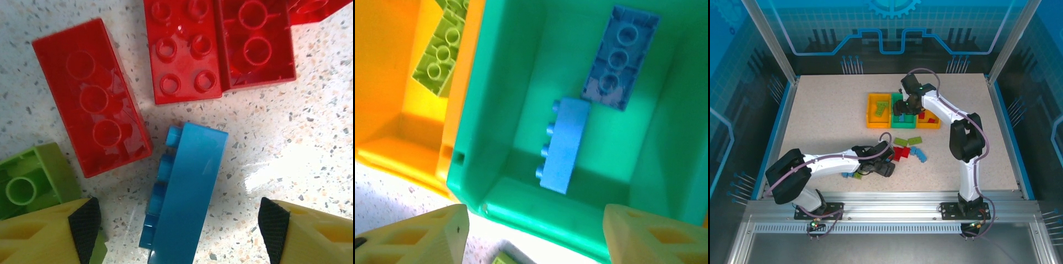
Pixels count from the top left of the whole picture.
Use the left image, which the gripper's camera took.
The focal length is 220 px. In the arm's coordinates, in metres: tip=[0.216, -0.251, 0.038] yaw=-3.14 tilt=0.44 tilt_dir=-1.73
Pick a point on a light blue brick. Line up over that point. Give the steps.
Light blue brick: at (188, 187)
Where the gripper would land: (179, 210)
Gap right in the image ≈ 0.003 m
Gap up in the image ≈ 0.011 m
Image right, in the arm's axes = (cos(yaw), sin(yaw)) = (cos(-3.14), sin(-3.14)) = (-1.000, -0.002)
Image up, in the arm's axes = (-sin(yaw), cos(yaw)) = (0.002, -1.000)
Move = gap right × image right + gap up × image up = 0.003 × (-1.000, -0.002) + 0.011 × (0.002, -1.000) = (-0.003, -0.011) m
Goal = tip + move = (0.216, -0.251) + (-0.003, -0.011) = (0.213, -0.262) m
Distance to move = √((-0.003)² + (-0.011)²) = 0.011 m
Already lined up (within 0.02 m)? 0.011 < 0.02, so yes
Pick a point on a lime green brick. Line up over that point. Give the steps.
Lime green brick: at (33, 185)
Where the gripper would land: (179, 210)
Gap right in the image ≈ -0.065 m
Gap up in the image ≈ 0.010 m
Image right, in the arm's axes = (cos(yaw), sin(yaw)) = (cos(-3.14), sin(-3.14)) = (-1.000, -0.002)
Image up, in the arm's axes = (-sin(yaw), cos(yaw)) = (0.002, -1.000)
Move = gap right × image right + gap up × image up = -0.065 × (-1.000, -0.002) + 0.010 × (0.002, -1.000) = (0.065, -0.010) m
Goal = tip + move = (0.216, -0.251) + (0.065, -0.010) = (0.281, -0.261) m
Distance to move = √(0.065² + (-0.010)²) = 0.066 m
Already lined up (within 0.02 m)? 0.066 ≥ 0.02, so no
